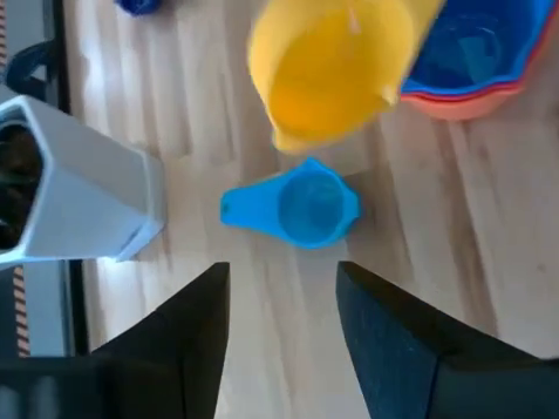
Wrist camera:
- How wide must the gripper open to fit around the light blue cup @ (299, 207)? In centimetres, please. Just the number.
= 6.1
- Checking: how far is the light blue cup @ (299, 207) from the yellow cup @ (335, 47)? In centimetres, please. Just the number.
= 15.7
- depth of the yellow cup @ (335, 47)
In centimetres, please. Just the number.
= 16.2
